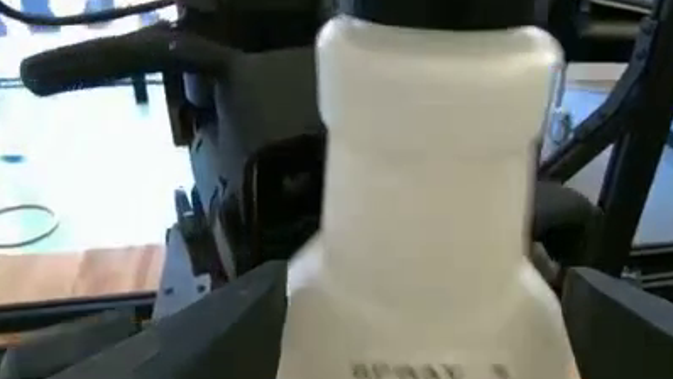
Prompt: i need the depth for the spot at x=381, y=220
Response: It's about 10.2 cm away.

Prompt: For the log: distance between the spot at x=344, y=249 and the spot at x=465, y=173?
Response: Somewhere around 2.9 cm.

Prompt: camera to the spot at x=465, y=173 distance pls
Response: It's roughly 9.6 cm from the lens.

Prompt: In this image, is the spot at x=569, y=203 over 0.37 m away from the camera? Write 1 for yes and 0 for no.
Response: 0

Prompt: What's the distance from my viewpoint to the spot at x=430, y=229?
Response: About 10.0 cm from the camera.

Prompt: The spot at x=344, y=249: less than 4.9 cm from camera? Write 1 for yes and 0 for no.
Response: 0

